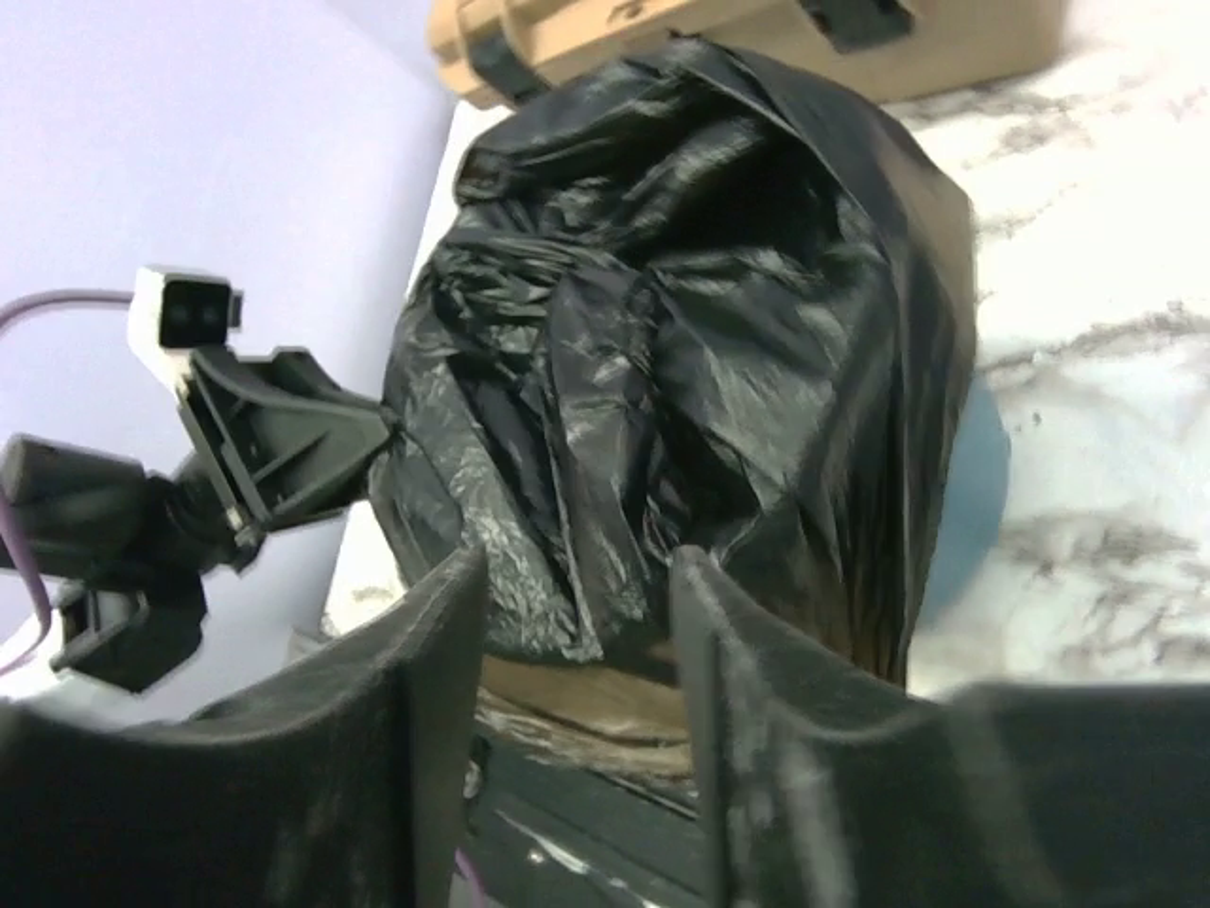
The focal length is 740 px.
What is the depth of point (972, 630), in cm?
42.2
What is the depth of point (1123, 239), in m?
0.417
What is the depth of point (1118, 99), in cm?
43.7
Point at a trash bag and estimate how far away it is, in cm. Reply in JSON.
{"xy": [687, 326], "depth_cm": 23.8}
